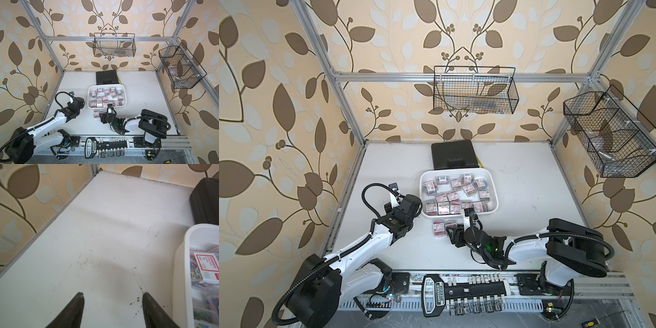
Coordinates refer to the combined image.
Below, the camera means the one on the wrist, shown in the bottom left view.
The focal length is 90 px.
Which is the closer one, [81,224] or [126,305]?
[126,305]

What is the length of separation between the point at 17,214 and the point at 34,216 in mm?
47

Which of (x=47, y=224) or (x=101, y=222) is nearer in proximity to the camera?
(x=101, y=222)

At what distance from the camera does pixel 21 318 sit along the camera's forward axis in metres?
0.19

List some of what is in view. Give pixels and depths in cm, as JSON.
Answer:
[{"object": "black case", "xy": [216, 199], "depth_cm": 21.5}]

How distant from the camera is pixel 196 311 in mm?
146

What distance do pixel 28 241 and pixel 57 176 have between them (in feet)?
0.79

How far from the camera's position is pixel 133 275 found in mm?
206

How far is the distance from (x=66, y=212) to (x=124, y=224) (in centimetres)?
20.7

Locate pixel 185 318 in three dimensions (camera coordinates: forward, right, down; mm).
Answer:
(115, 100, 89)

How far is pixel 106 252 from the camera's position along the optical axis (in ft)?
0.79

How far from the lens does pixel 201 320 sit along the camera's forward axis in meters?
0.12

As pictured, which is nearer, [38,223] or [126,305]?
[126,305]

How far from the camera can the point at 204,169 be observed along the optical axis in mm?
318

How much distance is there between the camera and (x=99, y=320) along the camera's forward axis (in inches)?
6.78

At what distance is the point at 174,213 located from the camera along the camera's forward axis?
0.29m

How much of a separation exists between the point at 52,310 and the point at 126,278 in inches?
6.36

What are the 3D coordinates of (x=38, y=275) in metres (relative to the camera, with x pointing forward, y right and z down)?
(0.225, -0.168, 0.066)
